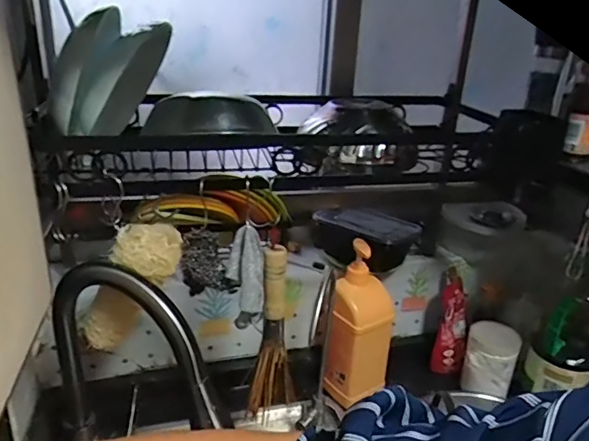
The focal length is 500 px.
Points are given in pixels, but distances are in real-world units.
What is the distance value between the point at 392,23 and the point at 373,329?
52.7 cm

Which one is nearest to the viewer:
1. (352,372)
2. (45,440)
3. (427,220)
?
(45,440)

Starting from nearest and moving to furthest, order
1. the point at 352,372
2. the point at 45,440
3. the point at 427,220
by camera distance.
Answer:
the point at 45,440 < the point at 352,372 < the point at 427,220

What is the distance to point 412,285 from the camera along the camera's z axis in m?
0.926

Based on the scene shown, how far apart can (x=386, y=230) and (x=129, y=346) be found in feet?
1.531

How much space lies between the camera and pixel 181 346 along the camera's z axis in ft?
1.770

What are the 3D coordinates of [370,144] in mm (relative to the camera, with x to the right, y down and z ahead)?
(90, -89, 590)

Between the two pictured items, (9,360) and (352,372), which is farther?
(352,372)

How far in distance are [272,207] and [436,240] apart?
1.301 ft

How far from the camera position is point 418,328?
3.219ft

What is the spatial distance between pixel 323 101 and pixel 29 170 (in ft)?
1.365

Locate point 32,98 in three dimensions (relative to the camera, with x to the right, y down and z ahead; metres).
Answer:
(-0.342, -0.159, 0.655)

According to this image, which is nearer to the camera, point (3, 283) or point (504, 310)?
point (3, 283)

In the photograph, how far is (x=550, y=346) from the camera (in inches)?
32.36

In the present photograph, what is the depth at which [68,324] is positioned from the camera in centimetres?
63.0

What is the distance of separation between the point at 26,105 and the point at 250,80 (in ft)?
1.271

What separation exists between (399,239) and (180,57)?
49.0cm

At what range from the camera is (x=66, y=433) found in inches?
27.17

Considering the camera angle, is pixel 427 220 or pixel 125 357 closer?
pixel 125 357

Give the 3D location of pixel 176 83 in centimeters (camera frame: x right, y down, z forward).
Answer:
(-20.8, -24.3, 88.7)

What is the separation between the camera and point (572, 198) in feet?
2.527

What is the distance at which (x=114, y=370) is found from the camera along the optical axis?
0.828 m

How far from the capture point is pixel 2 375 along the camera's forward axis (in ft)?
1.347
